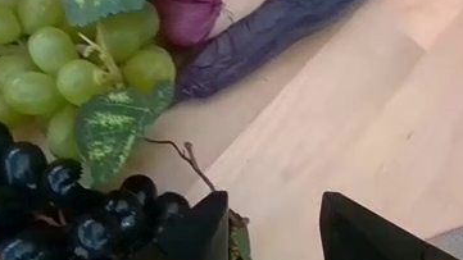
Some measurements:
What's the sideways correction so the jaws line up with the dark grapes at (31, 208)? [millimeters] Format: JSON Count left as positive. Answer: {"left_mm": 95}
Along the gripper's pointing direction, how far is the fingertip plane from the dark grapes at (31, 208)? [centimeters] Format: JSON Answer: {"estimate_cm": 5.7}
